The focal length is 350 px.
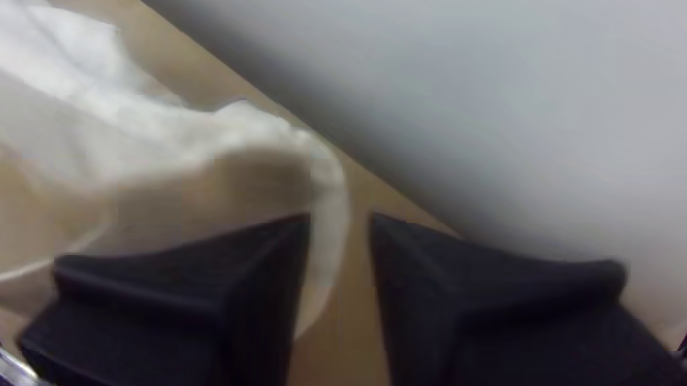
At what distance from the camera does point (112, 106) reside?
0.178 m

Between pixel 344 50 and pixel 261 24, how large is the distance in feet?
0.336

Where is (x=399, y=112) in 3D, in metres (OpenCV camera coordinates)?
(0.057, -0.082, 0.342)

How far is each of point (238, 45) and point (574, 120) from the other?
0.376m

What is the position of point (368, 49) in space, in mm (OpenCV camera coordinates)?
(24, -136, 306)

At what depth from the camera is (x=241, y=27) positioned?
0.350 meters

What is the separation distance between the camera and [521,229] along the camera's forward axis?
0.381 metres

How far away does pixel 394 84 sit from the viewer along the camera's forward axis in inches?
12.65

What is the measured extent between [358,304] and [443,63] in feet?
0.705

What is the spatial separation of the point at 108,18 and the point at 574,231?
1.745ft

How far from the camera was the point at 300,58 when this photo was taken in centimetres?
34.8

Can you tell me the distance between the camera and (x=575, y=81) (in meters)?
0.235

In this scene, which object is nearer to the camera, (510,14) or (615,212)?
(510,14)

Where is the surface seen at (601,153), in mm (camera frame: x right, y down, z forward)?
(252, -26, 266)

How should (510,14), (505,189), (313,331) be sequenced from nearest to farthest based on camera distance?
(313,331)
(510,14)
(505,189)

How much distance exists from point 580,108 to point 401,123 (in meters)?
0.184

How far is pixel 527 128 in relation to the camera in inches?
11.37

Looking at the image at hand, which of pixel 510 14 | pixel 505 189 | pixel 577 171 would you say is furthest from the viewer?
pixel 505 189

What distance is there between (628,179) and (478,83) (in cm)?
19.9

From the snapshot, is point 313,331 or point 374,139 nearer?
point 313,331

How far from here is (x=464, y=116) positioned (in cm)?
31.2

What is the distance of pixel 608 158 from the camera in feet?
0.869

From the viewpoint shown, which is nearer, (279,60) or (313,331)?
(313,331)
